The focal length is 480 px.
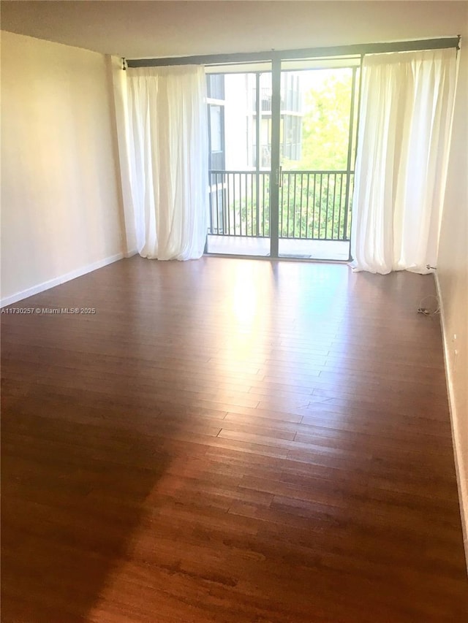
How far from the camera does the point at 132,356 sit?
332 cm

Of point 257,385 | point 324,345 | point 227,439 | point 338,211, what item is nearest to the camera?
point 227,439

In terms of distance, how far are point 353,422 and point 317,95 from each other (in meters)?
4.92

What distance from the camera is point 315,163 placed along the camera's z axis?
257 inches

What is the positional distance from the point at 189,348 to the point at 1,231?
6.81 ft

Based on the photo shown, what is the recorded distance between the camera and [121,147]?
5.66 m

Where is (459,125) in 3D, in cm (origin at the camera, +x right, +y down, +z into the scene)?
(189, -156, 399)

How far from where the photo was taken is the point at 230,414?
260cm

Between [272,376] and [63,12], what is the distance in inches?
113

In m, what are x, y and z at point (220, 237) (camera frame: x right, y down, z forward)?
(-0.21, -1.13, 7.27)

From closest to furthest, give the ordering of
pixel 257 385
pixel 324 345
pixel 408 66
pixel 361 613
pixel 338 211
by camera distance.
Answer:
pixel 361 613
pixel 257 385
pixel 324 345
pixel 408 66
pixel 338 211

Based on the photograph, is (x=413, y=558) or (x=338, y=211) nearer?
(x=413, y=558)

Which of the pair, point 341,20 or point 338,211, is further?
point 338,211

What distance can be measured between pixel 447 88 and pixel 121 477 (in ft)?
14.9

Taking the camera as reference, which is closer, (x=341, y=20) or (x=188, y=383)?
(x=188, y=383)

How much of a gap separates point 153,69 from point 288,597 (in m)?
5.43

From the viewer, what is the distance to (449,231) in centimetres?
395

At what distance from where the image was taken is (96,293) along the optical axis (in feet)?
15.3

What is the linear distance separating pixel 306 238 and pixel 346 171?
1.10 m

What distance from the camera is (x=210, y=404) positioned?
2699 mm

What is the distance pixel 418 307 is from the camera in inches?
162

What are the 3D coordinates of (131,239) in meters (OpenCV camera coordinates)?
(-1.30, -0.92, 6.06)

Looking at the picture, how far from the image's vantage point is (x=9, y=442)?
7.89 feet
